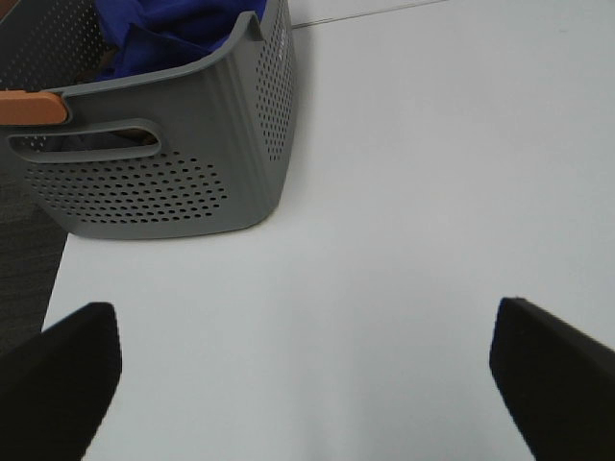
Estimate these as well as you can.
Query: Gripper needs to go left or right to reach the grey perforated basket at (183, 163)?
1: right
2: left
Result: 2
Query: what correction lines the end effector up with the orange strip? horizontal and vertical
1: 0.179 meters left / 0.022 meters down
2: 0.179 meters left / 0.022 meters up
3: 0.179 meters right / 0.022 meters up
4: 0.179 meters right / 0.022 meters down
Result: 2
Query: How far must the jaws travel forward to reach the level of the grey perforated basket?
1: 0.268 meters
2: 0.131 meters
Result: 1
